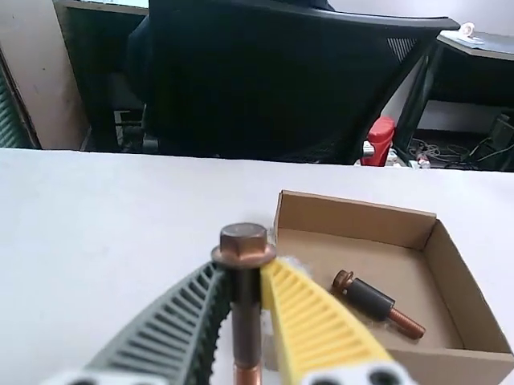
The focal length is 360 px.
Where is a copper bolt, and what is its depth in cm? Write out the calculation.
Pixel: (363, 296)
Edges: (372, 316), (386, 296)
Apparent size = √((386 − 372)² + (316 − 296)²) = 24 px
Real size ≈ 1.9 cm
Distance = focal length × real size / apparent size = 360 × 1.9 / 24 = 28.5 cm
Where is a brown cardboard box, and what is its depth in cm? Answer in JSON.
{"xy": [400, 250], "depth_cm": 35.4}
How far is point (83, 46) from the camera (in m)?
1.211
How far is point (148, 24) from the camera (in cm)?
53.3
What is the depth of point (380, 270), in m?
0.327
